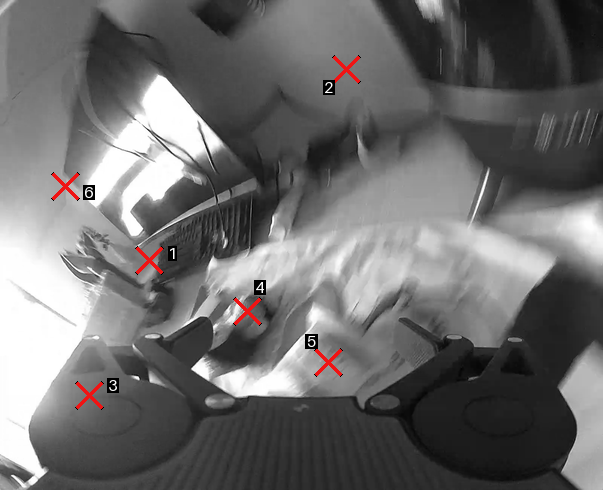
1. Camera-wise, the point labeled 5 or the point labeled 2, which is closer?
The point labeled 5.
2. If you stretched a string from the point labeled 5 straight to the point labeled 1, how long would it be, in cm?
96.4 cm.
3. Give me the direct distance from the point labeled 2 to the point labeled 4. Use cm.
38.0 cm.
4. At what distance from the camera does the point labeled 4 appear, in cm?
35.2 cm.
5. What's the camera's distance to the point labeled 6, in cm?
101.8 cm.
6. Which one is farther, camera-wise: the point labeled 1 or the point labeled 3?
The point labeled 1.
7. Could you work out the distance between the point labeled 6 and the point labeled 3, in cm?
155.4 cm.
